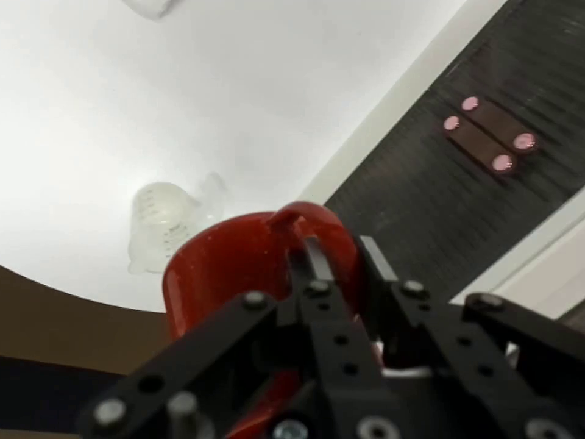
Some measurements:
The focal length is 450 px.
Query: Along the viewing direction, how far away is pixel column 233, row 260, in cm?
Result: 16.9 cm
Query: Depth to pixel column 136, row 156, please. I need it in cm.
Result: 49.1 cm
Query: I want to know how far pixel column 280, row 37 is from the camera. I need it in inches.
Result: 18.1 in
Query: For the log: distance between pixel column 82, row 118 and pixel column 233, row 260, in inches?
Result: 14.1 in
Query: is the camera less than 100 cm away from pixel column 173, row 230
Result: yes
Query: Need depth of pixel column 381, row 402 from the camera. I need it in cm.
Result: 7.9 cm
